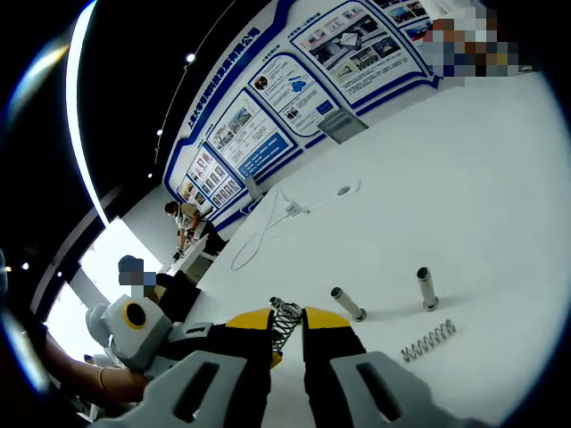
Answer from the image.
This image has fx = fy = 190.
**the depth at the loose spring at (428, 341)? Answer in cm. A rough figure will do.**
10 centimeters

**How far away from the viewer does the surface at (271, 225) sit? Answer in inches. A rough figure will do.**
26 inches

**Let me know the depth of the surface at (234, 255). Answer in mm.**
707 millimeters

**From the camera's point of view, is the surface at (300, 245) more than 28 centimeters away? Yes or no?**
yes

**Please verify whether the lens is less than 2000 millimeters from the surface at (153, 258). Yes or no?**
no

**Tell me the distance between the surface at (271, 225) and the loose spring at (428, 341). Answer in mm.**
604 millimeters

